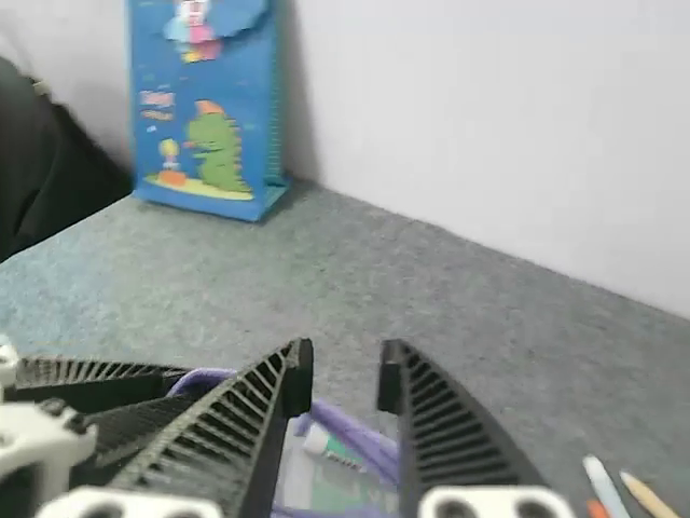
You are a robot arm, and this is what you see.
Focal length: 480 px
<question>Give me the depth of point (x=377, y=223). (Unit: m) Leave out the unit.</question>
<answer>0.546</answer>
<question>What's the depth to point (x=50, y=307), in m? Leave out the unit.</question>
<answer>0.483</answer>
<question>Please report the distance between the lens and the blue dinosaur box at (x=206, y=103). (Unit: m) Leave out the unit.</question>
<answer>0.549</answer>
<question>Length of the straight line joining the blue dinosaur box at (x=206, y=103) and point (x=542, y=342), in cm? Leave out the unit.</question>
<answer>43.1</answer>
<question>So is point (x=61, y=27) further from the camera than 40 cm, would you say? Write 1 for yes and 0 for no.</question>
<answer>1</answer>
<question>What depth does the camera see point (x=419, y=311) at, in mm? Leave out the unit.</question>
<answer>446</answer>
